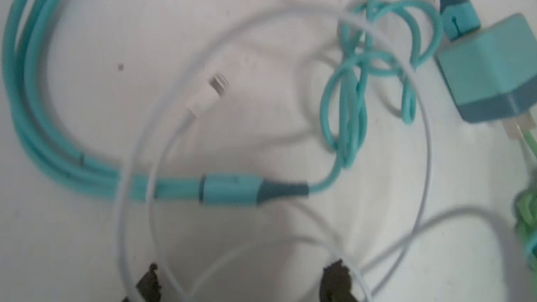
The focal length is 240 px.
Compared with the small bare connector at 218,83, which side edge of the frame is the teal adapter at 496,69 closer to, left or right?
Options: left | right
right
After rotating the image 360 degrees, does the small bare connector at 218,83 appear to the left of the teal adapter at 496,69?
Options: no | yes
yes
